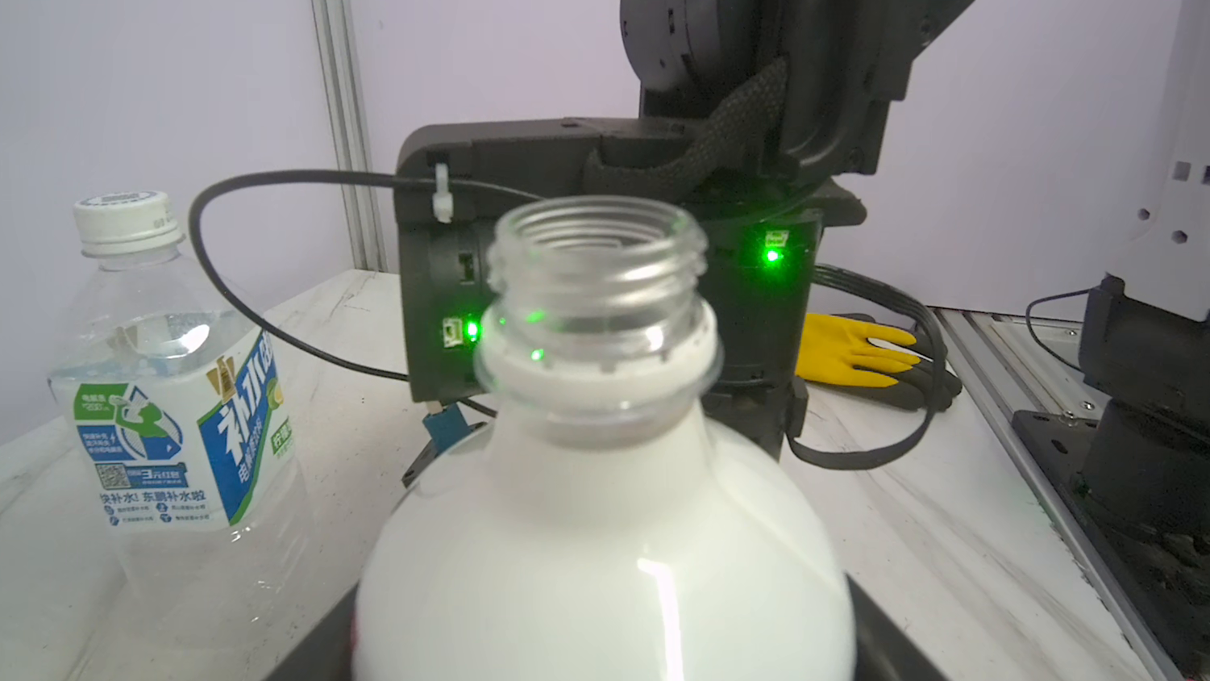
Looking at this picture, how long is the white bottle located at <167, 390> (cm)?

20.6 cm

